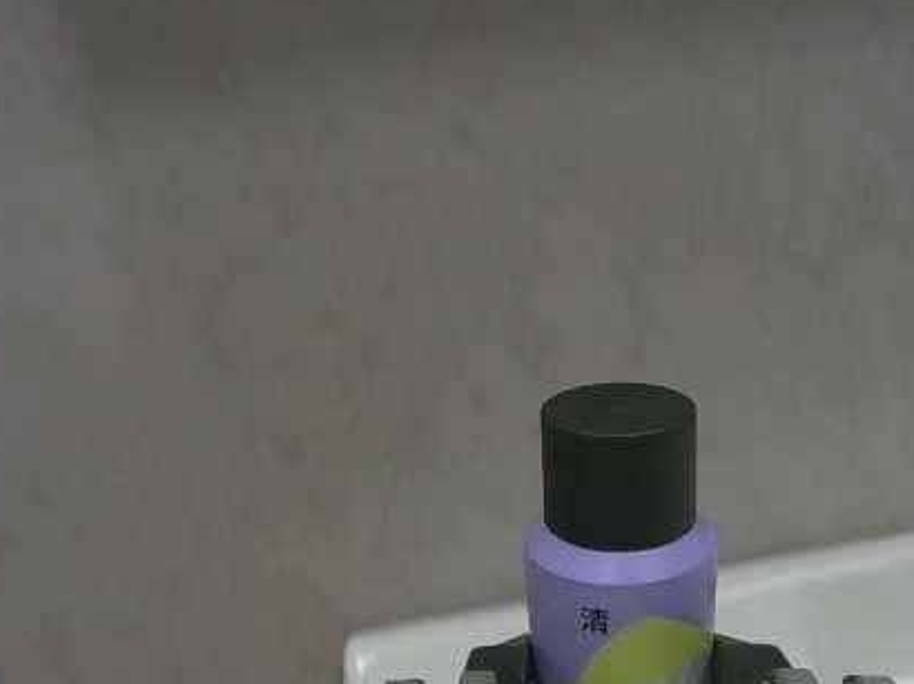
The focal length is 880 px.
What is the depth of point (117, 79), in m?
0.330
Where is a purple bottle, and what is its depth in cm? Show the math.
Pixel: (623, 558)
Endpoints: (527, 562), (716, 562)
Size in pixels = 716 - 527 = 189 px
True size ≈ 4.1 cm
Depth = focal length * true size / size in pixels = 880 * 4.1 / 189 = 19.1 cm
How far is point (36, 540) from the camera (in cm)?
37.7
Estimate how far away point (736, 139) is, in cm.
37.5
